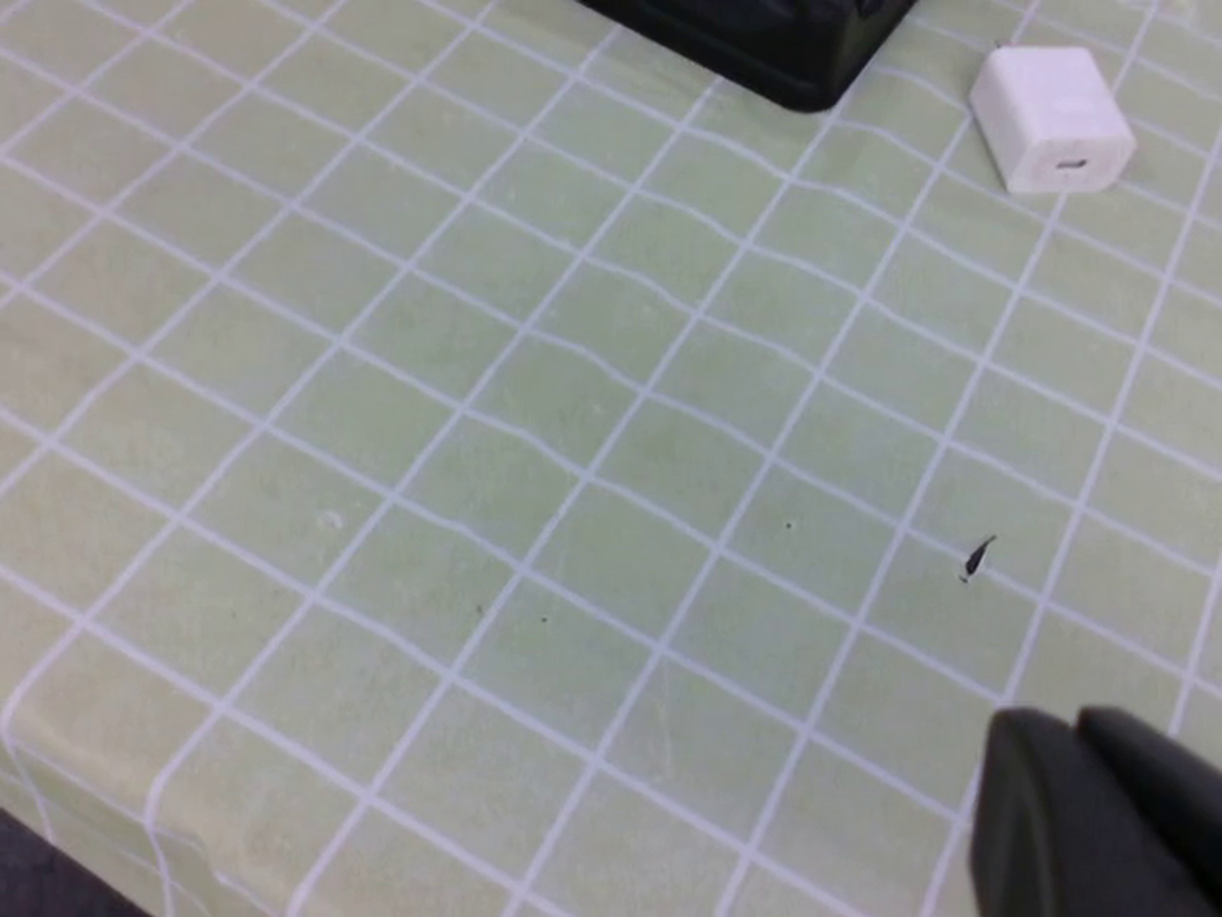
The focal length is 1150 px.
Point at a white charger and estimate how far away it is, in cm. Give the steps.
Pixel: (1051, 115)
Endpoints: (1017, 45), (1084, 192)
Apparent size = √((1084 − 1017)² + (192 − 45)²) = 162 px
Real size ≈ 6.6 cm
Depth = focal length × real size ÷ apparent size = 1150 × 6.6 ÷ 162 = 46.9 cm
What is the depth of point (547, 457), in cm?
37.9
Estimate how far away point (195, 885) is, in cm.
32.1
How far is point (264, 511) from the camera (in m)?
0.356
